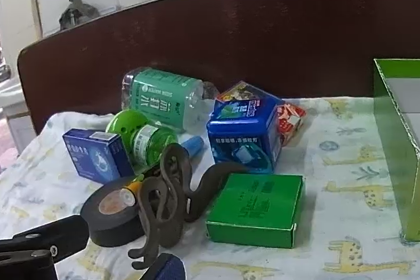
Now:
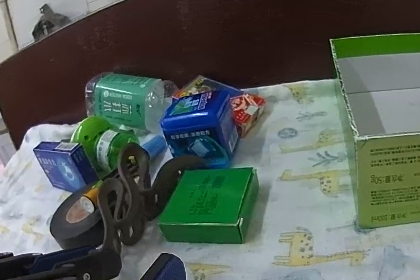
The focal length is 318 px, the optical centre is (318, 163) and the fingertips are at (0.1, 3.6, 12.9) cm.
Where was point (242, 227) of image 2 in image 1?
[294, 232]
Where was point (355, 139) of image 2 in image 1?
[418, 156]
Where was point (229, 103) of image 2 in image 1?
[276, 112]
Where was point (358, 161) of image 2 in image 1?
[418, 177]
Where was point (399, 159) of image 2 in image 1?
out of view
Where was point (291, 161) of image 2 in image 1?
[334, 173]
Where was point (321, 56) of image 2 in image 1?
[354, 74]
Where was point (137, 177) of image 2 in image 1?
[178, 177]
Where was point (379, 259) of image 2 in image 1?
out of view
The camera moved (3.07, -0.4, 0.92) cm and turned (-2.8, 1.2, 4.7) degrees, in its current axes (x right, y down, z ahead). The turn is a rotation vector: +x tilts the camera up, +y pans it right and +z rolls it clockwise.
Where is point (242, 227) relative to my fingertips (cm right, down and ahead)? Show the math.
Match in image 1: (294, 232)
Lens distortion: small
Corrected for the turn = (294, 232) rotated by (2.8, -1.2, -4.7) degrees = (293, 218)
Shift in x = 293 - 242 = 51 px
Pixels from centre = 293 - 318 = -25 px
Depth = (focal length * move right - pixels from centre * move ahead) / shift = (318 * 3.07 - (-25) * 0.92) / 51 = (976.26 - (-23)) / 51 = 999.26 / 51 = 19.6 cm
Right of the camera ≈ -4.9 cm
Down from the camera ≈ 4.1 cm
From the fingertips = (right, down, depth) - fingertips = (-4.9, 4.1, 19.6) - (0.1, 3.6, 12.9) = (-5.0, 0.5, 6.7) cm
Would closing now pinch that exact spot? no
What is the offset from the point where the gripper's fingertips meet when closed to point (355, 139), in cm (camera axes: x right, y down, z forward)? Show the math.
Match in image 1: (418, 156)
Lens distortion: small
Corrected for the turn = (418, 156) rotated by (2.8, -1.2, -4.7) degrees = (409, 133)
Shift in x = 409 - 355 = 54 px
Pixels from centre = 409 - 318 = 91 px
Depth = (focal length * move right - pixels from centre * move ahead) / shift = (318 * 3.07 - 91 * 0.92) / 54 = (976.26 - 83.72) / 54 = 892.54 / 54 = 16.5 cm
Right of the camera = (x - centre x) * depth / focal length = (355 - 318) * 16.5 / 318 = 1.9 cm
Down from the camera = (y - centre y) * depth / focal length = (139 - 163) * 16.5 / 318 = -1.2 cm
From the fingertips = (right, down, depth) - fingertips = (1.9, -1.2, 16.5) - (0.1, 3.6, 12.9) = (1.8, -4.8, 3.6) cm
Would closing now pinch that exact spot? no
